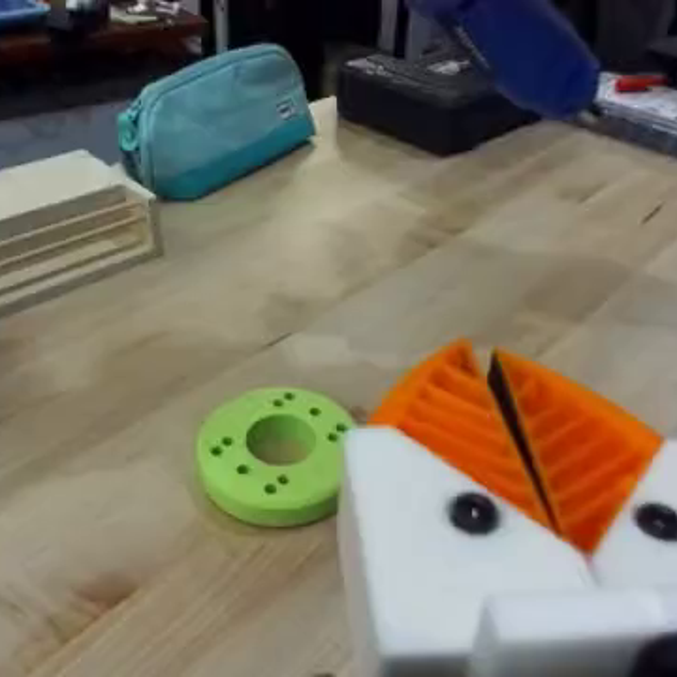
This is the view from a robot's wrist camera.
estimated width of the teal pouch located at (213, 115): 11 cm.
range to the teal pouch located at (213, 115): 62 cm.
